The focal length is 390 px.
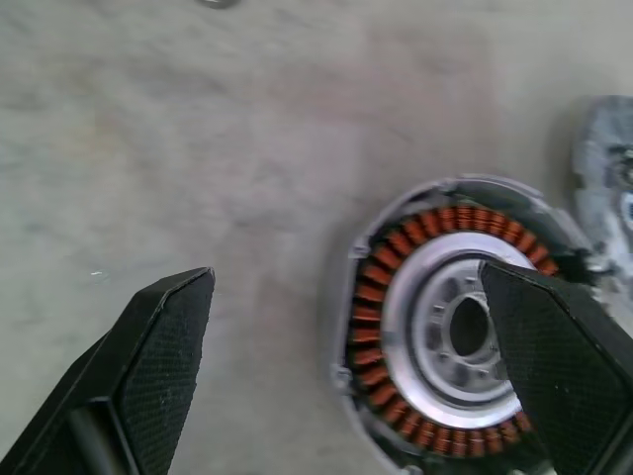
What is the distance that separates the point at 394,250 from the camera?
0.452 feet

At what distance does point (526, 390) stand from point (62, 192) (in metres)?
0.142

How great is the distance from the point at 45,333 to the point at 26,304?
1.1 centimetres

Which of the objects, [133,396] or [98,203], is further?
[98,203]

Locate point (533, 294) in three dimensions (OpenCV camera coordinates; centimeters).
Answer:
(4.5, 1.2, 7.8)

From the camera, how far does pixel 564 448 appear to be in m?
0.067

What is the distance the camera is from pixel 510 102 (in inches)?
6.66

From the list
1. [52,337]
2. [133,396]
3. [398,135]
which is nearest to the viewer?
[133,396]

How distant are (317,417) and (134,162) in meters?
0.106

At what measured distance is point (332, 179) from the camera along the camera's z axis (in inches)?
5.79

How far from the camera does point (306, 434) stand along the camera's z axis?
5.09 inches

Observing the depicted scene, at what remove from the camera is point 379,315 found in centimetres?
13.4

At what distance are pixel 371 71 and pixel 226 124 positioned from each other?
6.3cm

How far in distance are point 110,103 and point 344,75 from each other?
0.284 feet

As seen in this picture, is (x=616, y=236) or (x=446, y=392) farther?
(x=616, y=236)

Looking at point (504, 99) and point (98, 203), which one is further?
point (504, 99)

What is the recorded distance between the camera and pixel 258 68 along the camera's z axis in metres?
0.145

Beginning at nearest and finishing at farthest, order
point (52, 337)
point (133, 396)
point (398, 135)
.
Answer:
point (133, 396), point (52, 337), point (398, 135)

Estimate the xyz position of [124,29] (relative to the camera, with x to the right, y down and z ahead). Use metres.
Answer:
(-0.067, -0.073, 0.135)

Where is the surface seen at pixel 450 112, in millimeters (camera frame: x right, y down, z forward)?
(57, -52, 161)

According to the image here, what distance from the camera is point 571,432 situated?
0.066 meters

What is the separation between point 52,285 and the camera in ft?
0.402

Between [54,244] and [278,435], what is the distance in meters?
0.096
